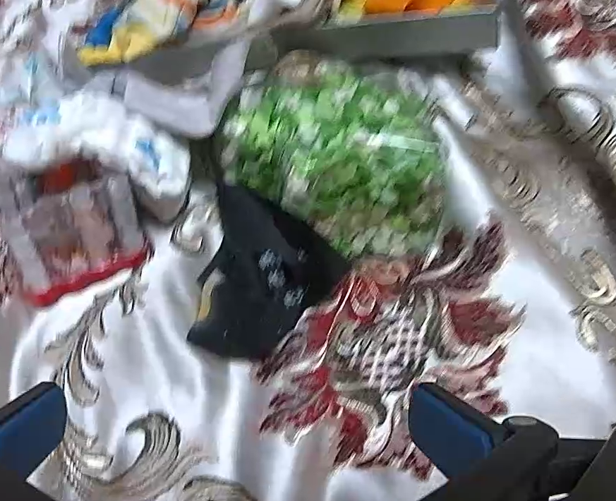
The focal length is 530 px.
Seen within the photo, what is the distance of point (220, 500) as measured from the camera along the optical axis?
0.662 feet

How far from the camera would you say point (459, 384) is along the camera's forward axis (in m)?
0.228

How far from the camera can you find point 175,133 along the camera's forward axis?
0.355 m

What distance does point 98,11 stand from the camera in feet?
1.988

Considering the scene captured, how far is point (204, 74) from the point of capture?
15.46 inches

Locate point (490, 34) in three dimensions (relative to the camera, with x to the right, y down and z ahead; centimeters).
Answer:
(14.5, -17.0, 37.3)

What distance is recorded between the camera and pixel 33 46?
582 millimetres

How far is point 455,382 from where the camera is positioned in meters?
0.230

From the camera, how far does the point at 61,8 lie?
59.5 cm

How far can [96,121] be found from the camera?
0.338m
